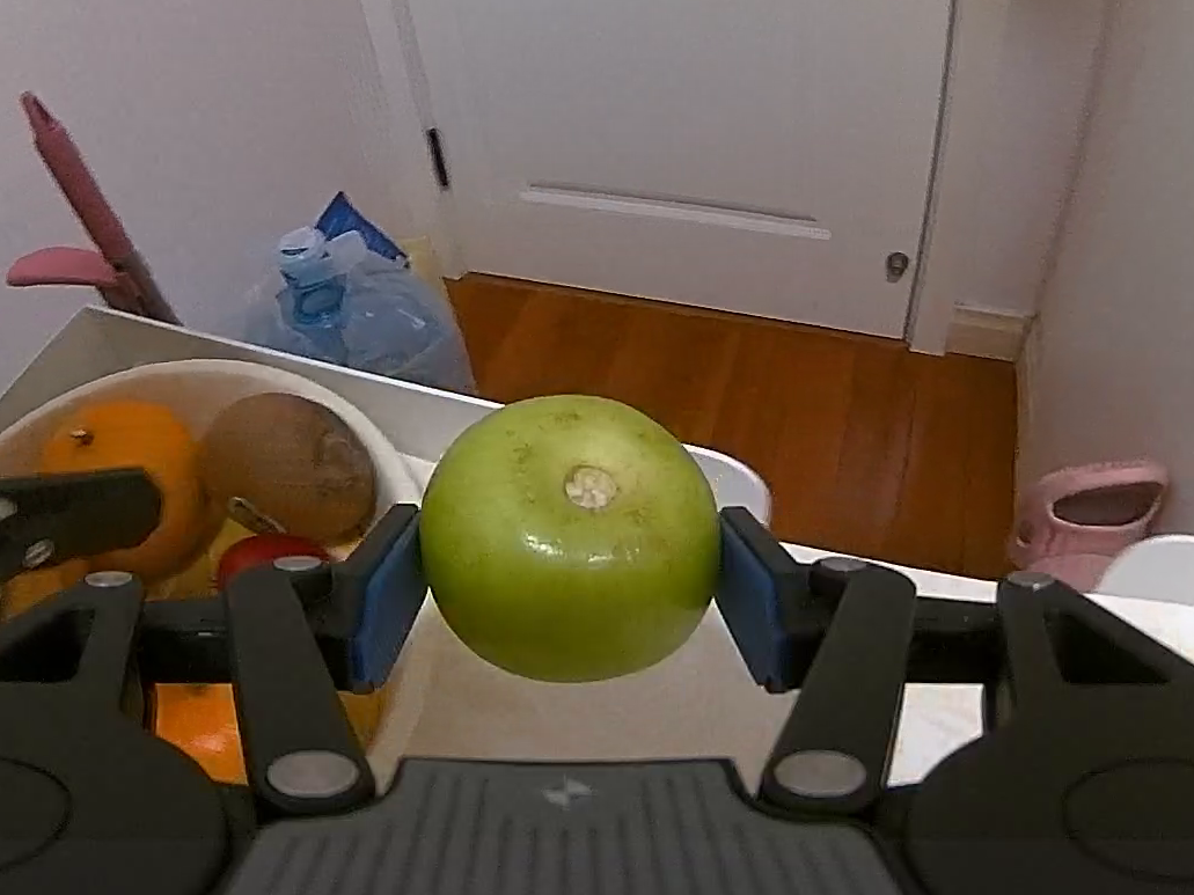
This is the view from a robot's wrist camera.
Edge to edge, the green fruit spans forty-three millimetres.
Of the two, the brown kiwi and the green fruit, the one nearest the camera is the green fruit.
